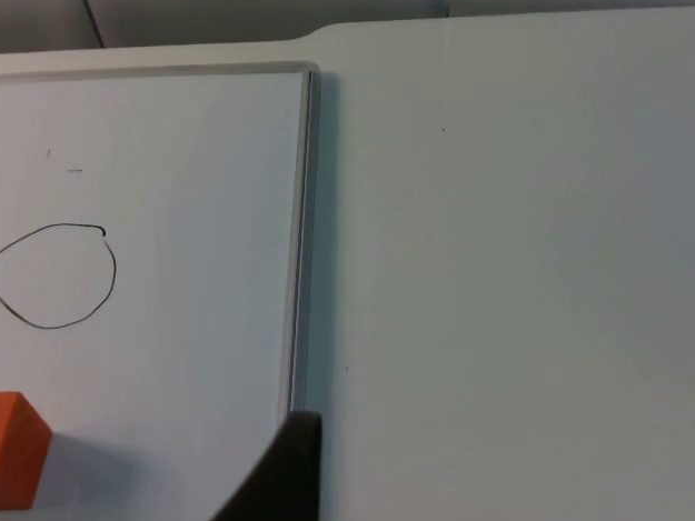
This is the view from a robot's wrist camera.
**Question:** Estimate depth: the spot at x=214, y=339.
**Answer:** ~45.8cm

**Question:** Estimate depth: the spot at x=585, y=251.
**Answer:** ~49.5cm

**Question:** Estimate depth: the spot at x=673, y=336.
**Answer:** ~44.2cm

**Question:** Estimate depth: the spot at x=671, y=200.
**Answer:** ~52.5cm

